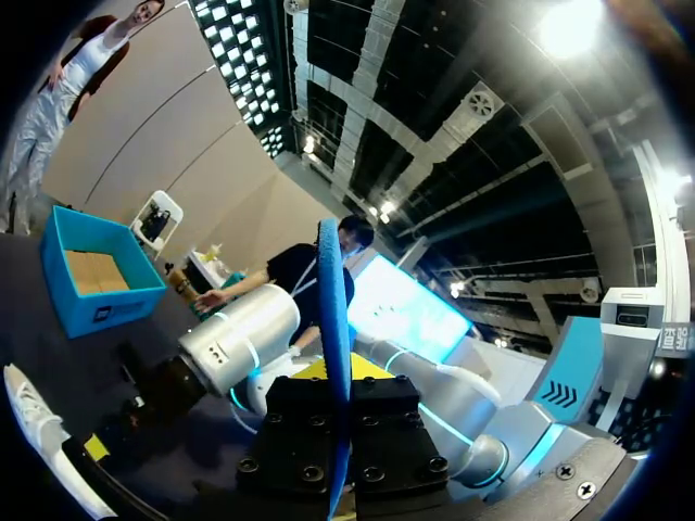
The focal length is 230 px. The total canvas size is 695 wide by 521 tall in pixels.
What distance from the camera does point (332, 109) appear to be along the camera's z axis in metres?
5.49

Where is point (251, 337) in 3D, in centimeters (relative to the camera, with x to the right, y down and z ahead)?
(-12.5, 9.4, 27.6)

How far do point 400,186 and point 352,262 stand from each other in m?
5.03

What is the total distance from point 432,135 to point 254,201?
4.11m

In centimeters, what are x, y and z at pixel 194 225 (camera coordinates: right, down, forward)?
(-167.0, -44.8, 212.6)

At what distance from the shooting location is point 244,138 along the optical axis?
200.7 centimetres

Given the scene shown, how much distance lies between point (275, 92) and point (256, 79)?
0.95 m

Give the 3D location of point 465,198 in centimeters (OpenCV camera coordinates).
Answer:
(305.5, -172.7, 513.4)

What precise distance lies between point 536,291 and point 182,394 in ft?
24.98

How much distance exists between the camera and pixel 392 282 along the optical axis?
1881 millimetres

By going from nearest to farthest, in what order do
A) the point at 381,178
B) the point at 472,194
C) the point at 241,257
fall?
the point at 241,257 → the point at 472,194 → the point at 381,178

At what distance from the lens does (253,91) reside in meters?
4.80

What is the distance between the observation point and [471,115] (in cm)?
322.8

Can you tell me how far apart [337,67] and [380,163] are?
3.13 m

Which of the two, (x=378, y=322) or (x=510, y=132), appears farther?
(x=510, y=132)

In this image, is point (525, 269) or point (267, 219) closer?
point (267, 219)

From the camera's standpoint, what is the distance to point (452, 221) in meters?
6.21

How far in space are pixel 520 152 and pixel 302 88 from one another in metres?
5.96

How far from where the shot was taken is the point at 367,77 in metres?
3.85

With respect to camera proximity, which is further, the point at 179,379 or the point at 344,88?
the point at 344,88

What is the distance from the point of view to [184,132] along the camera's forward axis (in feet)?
4.84

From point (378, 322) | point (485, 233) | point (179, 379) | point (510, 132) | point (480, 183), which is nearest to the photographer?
point (179, 379)

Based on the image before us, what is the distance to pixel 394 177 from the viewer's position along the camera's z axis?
21.029 ft
